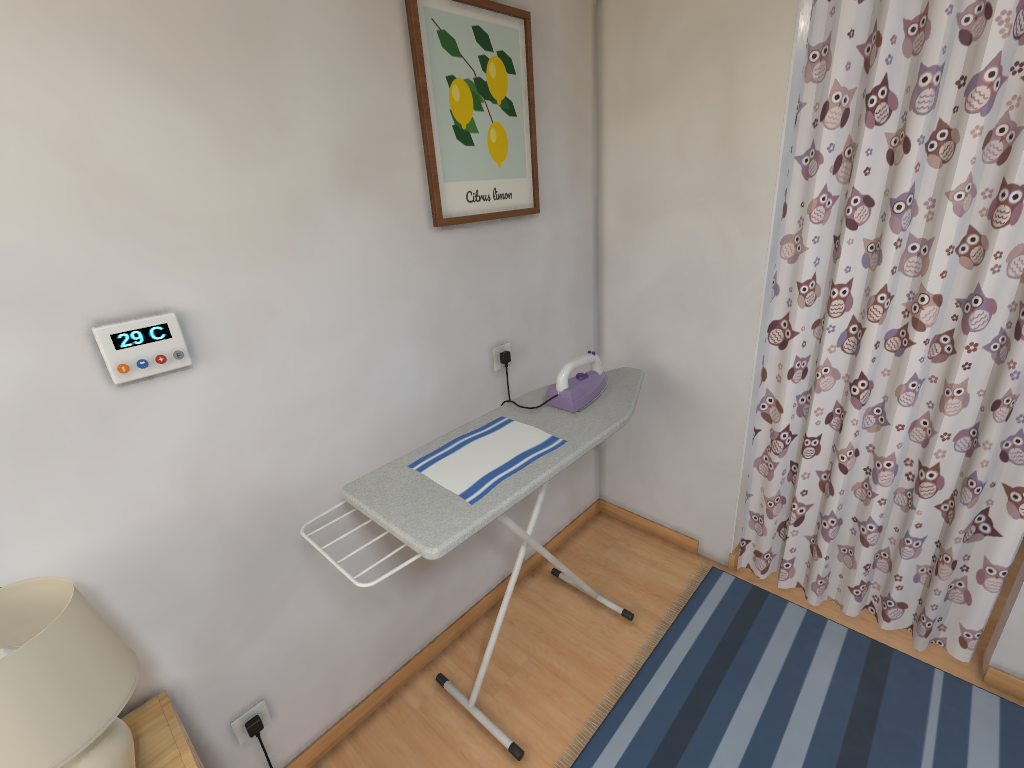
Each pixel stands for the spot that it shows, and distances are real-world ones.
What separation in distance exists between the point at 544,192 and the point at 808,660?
1810mm

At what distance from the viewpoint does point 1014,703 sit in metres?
1.435

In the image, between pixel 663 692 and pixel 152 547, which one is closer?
pixel 152 547

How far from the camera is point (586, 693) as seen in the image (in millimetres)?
1563

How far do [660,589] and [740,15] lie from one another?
1.968 metres

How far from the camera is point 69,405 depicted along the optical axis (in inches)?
33.94

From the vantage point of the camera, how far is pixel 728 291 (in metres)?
1.657

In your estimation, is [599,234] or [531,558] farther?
[531,558]

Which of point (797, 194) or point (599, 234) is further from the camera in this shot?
point (599, 234)

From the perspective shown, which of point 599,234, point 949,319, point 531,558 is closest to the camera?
point 949,319

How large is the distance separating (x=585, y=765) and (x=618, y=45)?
2.262 metres

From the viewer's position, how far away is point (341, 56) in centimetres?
107.7

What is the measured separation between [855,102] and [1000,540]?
4.306 ft

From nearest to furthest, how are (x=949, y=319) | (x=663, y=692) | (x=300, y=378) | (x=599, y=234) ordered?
(x=300, y=378) < (x=949, y=319) < (x=663, y=692) < (x=599, y=234)

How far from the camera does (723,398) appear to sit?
1795 millimetres

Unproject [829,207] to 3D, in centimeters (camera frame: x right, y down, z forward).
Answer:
(93.9, -52.2, 142.2)

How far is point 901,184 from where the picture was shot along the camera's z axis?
125.9 centimetres

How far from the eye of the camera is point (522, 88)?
1468 millimetres

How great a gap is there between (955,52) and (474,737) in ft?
7.343

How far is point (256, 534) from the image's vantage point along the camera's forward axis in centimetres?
116.3

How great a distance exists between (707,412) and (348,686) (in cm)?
154.7

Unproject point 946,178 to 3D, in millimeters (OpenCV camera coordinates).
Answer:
(1103, -522, 1221)

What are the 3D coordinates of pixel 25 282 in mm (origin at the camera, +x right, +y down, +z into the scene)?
(-799, -167, 790)
